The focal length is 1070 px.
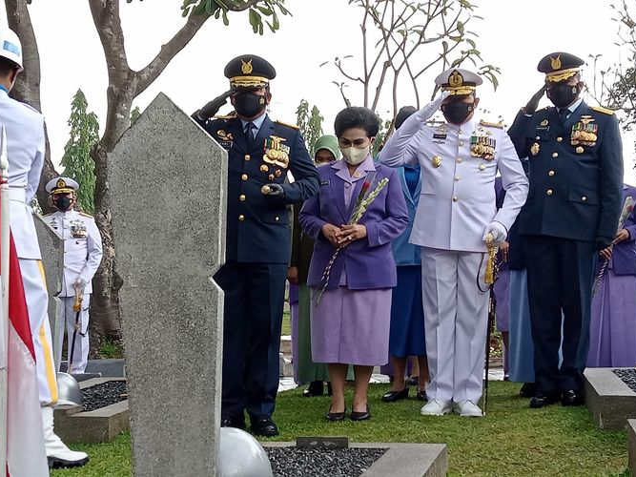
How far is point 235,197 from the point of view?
6202mm

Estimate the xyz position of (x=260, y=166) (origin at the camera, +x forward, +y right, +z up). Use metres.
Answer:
(6.23, -0.33, 0.42)

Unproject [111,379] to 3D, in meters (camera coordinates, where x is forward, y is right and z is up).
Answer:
(8.79, -1.70, -1.16)

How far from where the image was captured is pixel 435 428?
624 centimetres

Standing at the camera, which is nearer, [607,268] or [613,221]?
[613,221]

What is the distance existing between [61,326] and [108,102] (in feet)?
8.56

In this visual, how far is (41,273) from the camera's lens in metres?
4.93

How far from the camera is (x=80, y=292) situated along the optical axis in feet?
39.1

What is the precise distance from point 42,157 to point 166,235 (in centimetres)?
154

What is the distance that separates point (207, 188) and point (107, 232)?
9.56 meters

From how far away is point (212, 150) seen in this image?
3.75 m

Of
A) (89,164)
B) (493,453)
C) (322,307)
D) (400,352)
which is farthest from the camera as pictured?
(89,164)

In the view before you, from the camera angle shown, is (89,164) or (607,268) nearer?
(607,268)

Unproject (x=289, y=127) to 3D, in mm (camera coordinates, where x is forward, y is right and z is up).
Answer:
(6397, -171, 664)

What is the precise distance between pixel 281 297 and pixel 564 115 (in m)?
2.41

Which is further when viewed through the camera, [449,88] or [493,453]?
[449,88]

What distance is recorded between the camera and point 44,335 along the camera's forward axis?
16.3 ft

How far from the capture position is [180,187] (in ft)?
12.4

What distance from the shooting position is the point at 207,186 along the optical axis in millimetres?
3744

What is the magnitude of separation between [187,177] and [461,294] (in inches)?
141

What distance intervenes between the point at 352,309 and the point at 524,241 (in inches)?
57.6

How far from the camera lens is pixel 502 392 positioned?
8323 millimetres

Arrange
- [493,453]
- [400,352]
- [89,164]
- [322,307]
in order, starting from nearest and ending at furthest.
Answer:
[493,453], [322,307], [400,352], [89,164]
